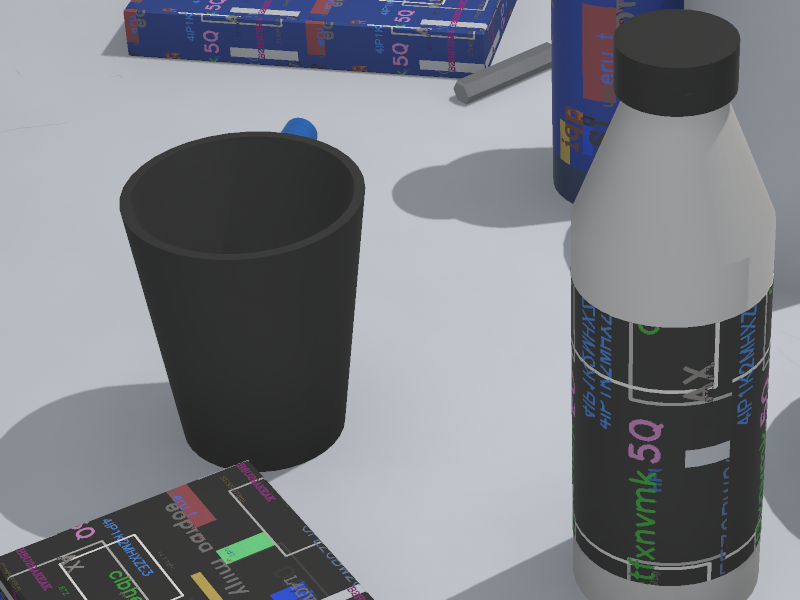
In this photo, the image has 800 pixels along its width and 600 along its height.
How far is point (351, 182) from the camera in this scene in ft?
2.234

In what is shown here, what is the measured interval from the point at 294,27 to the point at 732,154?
35.3cm

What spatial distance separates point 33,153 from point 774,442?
307 mm

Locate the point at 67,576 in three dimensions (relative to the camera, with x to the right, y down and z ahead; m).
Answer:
(-0.087, 0.072, 0.622)

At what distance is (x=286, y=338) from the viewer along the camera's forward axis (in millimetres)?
668

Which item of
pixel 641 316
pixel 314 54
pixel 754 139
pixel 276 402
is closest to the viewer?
pixel 641 316

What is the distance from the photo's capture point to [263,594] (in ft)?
2.011

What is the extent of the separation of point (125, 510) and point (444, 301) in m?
0.164

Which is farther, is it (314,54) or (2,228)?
(314,54)

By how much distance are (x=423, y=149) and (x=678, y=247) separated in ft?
0.951

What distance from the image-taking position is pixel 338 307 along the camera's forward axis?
67.6 centimetres

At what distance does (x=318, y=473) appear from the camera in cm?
69.8

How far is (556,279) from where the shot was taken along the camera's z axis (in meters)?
0.777

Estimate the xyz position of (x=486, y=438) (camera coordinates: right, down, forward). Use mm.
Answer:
(26, 41, 708)

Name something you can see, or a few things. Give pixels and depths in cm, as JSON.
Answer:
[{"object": "cup", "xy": [255, 309], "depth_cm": 65.8}, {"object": "bottle", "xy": [671, 325], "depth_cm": 58.0}]

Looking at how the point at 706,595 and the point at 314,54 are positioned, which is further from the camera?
the point at 314,54

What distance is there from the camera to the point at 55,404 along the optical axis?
733mm

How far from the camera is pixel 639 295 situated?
22.75 inches
